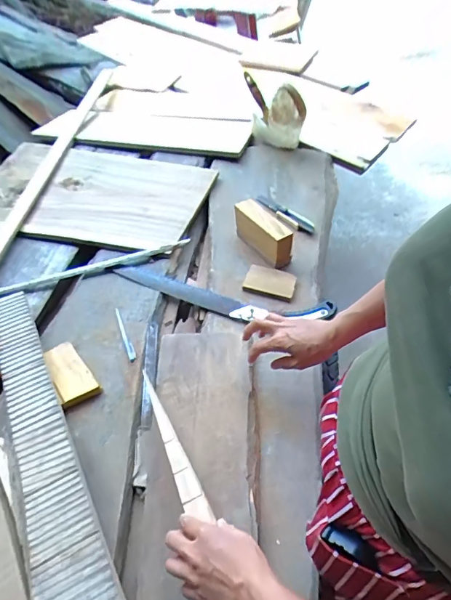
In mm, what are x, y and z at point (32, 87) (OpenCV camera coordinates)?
(-804, -886, 1696)

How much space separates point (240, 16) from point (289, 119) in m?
1.607

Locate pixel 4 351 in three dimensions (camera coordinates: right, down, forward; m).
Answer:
(-0.391, 0.092, 0.719)

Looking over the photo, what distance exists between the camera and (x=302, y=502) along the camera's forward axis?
0.584 meters

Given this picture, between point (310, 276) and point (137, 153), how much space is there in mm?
627

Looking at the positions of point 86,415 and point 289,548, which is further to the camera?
point 86,415

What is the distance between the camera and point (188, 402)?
0.666 meters

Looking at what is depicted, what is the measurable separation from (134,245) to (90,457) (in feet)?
1.488

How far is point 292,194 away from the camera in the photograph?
3.323ft

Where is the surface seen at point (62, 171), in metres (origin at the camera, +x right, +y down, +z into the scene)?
(-0.433, -0.342, 1.085)

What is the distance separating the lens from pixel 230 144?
1.481m

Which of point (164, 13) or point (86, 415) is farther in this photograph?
point (164, 13)

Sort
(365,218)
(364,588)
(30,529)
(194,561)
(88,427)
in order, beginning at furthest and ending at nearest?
1. (365,218)
2. (88,427)
3. (30,529)
4. (194,561)
5. (364,588)

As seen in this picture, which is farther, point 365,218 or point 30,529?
point 365,218

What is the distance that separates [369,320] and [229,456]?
286 millimetres

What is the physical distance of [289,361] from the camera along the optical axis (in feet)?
1.987

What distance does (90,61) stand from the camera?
2.242 metres

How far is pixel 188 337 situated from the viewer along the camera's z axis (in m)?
0.734

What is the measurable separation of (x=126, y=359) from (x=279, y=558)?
396 millimetres

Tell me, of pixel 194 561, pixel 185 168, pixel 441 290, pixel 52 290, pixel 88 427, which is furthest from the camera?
pixel 185 168

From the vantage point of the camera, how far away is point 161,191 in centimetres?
101.0

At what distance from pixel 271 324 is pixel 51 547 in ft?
1.336

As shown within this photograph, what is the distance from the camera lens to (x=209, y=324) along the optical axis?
786 millimetres
